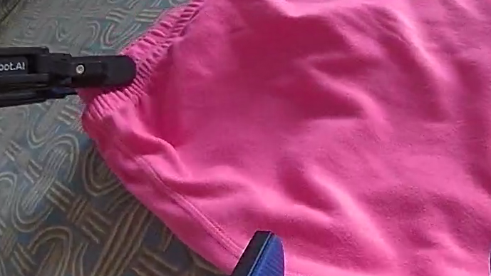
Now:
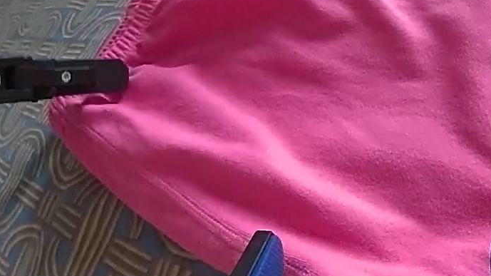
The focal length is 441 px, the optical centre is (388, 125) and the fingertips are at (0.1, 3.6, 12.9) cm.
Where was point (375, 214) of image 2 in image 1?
[390, 241]
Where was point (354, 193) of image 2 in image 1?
[372, 221]
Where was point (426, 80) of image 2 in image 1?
[448, 121]
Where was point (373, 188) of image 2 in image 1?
[391, 218]
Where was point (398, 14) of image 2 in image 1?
[426, 56]
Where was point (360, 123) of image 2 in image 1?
[382, 158]
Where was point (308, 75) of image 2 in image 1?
[335, 107]
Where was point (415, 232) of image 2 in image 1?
[427, 260]
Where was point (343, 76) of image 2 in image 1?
[369, 111]
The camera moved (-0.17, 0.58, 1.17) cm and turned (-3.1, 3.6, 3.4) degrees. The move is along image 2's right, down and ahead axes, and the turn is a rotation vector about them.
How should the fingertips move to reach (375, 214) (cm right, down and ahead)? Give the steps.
Match in image 1: (390, 241)
Lens distortion: small
Corrected for the turn = (390, 241) rotated by (3.1, -3.6, -3.4) degrees = (369, 216)
Shift in x = 369 − 375 = -6 px, too small to triangulate
Depth ≈ 14.7 cm
Right of the camera = (x − centre x) × depth / focal length = (375 − 388) × 14.7 / 441 = -0.4 cm
Down from the camera = (y − centre y) × depth / focal length = (214 − 125) × 14.7 / 441 = 3.0 cm
Offset = (right, down, depth) − fingertips = (-0.4, 3.0, 14.7) − (0.1, 3.6, 12.9) = (-0.5, -0.6, 1.8) cm
Between the fingers? no
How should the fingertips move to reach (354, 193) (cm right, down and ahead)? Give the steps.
Match in image 1: (372, 221)
Lens distortion: small
Corrected for the turn = (372, 221) rotated by (3.1, -3.6, -3.4) degrees = (349, 198)
Shift in x = 349 − 354 = -5 px, too small to triangulate
Depth ≈ 15.3 cm
Right of the camera = (x − centre x) × depth / focal length = (354 − 388) × 15.3 / 441 = -1.2 cm
Down from the camera = (y − centre y) × depth / focal length = (193 − 125) × 15.3 / 441 = 2.4 cm
Offset = (right, down, depth) − fingertips = (-1.2, 2.4, 15.3) − (0.1, 3.6, 12.9) = (-1.3, -1.2, 2.4) cm
Between the fingers? no
